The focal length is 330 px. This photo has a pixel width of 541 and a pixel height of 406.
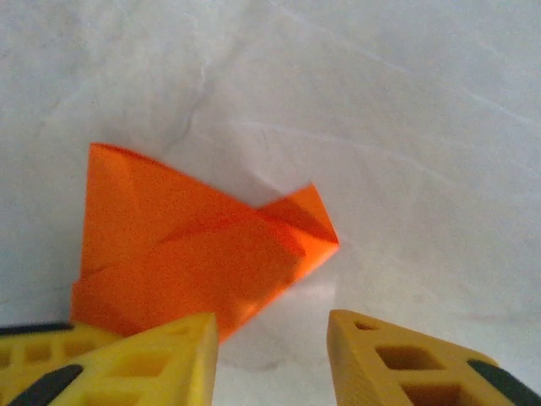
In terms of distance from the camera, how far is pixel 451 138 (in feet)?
0.247

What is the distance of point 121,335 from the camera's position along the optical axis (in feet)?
0.411

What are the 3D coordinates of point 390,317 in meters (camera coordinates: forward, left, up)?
(0.094, -0.035, -0.032)

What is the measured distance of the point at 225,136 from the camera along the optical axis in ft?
0.303

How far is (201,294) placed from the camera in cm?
10.7

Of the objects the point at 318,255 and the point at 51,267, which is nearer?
the point at 318,255

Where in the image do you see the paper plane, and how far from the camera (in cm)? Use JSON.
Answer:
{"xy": [186, 245], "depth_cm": 10.4}

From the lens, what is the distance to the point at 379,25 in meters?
0.073

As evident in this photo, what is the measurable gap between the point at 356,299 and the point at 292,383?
0.137 feet

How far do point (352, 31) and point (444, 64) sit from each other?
0.021 metres

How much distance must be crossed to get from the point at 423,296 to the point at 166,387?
2.68 inches

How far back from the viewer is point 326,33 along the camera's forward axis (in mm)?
77

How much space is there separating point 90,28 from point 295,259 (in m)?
0.089

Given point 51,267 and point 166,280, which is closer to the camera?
point 166,280

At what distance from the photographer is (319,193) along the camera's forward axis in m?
0.089

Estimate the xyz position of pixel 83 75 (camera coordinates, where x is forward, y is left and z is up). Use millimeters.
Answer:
(100, 56, 39)

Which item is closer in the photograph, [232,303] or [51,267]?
[232,303]

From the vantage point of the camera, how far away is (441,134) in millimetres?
76
